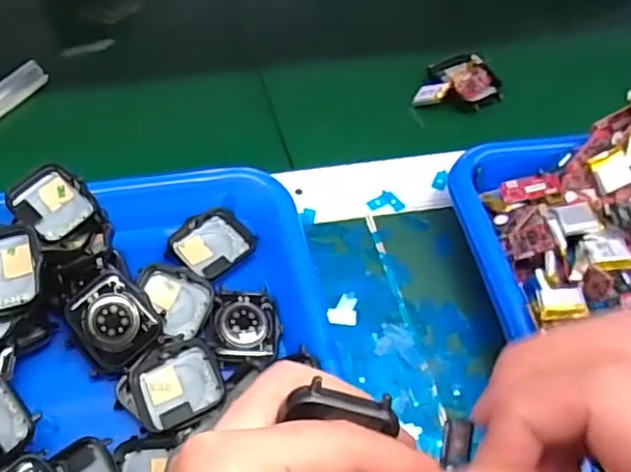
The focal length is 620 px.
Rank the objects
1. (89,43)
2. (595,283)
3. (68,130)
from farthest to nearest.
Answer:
(68,130), (89,43), (595,283)

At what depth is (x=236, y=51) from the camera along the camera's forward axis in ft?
5.145

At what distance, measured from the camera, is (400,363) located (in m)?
0.336

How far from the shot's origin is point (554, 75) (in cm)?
127.6

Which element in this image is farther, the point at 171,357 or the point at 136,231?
the point at 136,231

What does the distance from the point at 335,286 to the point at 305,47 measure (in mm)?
1296

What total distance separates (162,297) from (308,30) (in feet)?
4.332

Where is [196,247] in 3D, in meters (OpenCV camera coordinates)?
(-0.069, 0.007, 0.345)

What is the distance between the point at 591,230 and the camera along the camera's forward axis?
1.170 feet

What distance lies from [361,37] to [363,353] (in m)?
1.269

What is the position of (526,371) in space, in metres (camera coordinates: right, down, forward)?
(0.059, 0.040, 0.193)

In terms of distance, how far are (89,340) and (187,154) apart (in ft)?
4.613

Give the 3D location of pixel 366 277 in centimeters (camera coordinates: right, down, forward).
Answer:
(2.6, 2.5, 36.3)

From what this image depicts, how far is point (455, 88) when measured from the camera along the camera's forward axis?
45.5cm

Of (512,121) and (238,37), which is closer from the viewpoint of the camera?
(512,121)

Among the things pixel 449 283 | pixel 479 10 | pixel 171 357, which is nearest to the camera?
pixel 171 357

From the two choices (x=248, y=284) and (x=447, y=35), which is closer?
(x=248, y=284)

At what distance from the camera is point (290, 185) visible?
39.2 cm

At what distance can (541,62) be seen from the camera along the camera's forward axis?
1.278 metres

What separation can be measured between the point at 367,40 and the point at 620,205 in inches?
47.52

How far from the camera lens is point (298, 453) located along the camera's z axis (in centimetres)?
17.4

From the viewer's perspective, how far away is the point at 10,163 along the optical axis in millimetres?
1385
